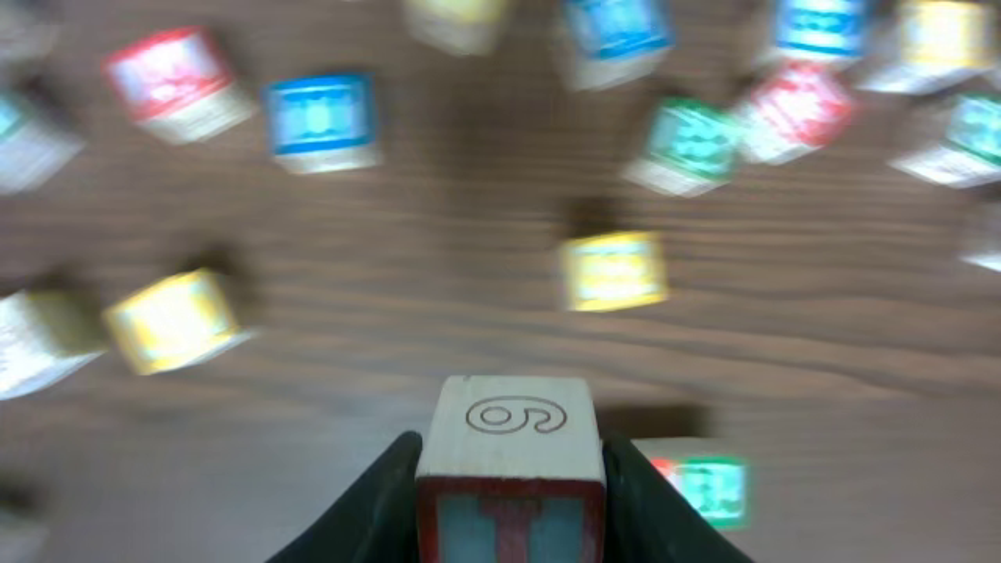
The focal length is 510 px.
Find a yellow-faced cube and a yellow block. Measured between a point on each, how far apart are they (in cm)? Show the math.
Yellow-faced cube: at (613, 265), depth ≈ 21.3 cm
Yellow block: at (947, 28), depth ≈ 23.2 cm
Difference across the image ≈ 19.2 cm
Depth difference = 23.2 - 21.3 = 1.9 cm
Distance = sqrt(difference across the image^2 + depth difference^2) = sqrt(19.2^2 + 1.9^2) = 19.3 cm
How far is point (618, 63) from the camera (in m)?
0.221
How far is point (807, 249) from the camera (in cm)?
25.4
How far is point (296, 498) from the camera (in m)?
0.225
